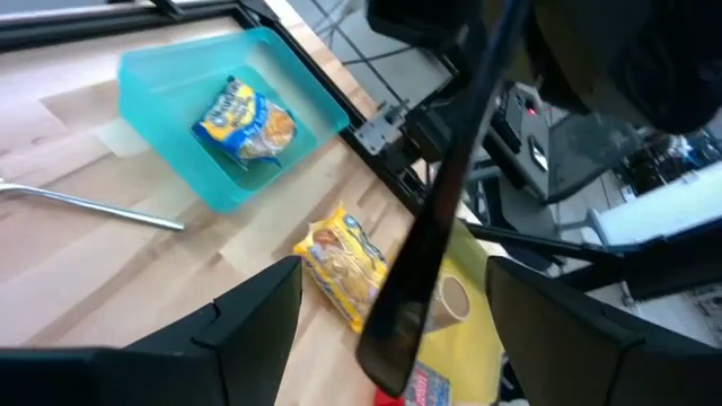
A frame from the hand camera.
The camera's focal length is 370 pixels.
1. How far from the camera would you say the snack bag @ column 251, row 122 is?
46 cm
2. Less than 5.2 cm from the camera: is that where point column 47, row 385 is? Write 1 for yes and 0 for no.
1
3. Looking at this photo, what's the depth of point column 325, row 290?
44 cm
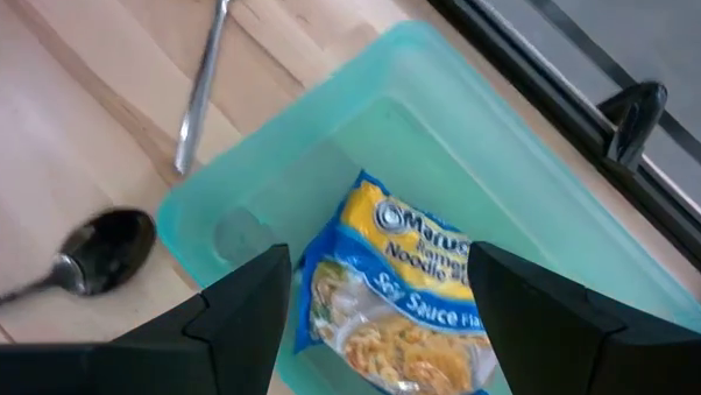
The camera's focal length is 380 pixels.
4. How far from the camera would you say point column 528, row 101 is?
30 cm
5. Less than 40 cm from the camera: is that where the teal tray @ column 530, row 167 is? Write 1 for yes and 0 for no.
1
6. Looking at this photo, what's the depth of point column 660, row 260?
28 cm
